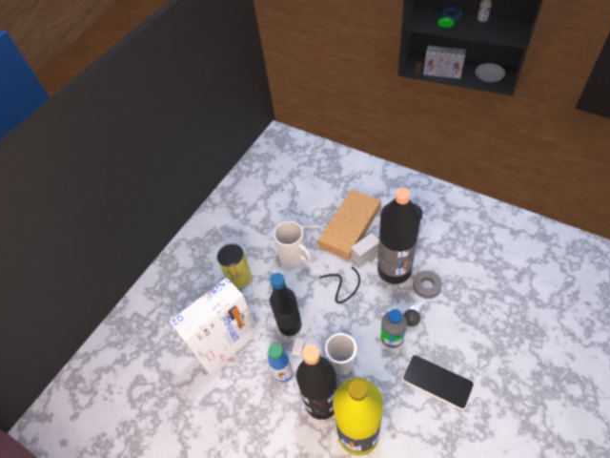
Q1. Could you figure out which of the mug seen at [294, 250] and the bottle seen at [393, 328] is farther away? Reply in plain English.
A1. The mug.

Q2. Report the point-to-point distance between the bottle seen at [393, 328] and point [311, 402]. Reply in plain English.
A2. 24.5 centimeters

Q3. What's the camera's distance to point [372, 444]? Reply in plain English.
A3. About 97.7 centimeters from the camera.

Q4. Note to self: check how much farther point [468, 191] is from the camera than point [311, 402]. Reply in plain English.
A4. My estimate is 42.2 centimeters.

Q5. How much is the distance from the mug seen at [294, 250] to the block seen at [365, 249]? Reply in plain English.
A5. About 18.2 centimeters apart.

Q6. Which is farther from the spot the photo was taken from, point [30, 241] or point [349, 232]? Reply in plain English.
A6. point [349, 232]

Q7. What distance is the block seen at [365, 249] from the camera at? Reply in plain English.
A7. The block seen at [365, 249] sits about 126.0 centimeters away.

